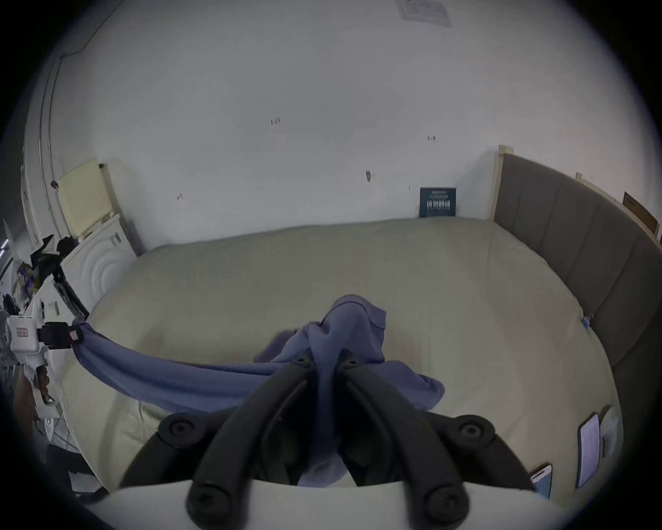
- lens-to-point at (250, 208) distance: 34 inches.
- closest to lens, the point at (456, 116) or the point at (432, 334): The point at (432, 334).
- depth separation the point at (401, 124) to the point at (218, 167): 5 inches.
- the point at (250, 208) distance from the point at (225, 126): 16 inches.
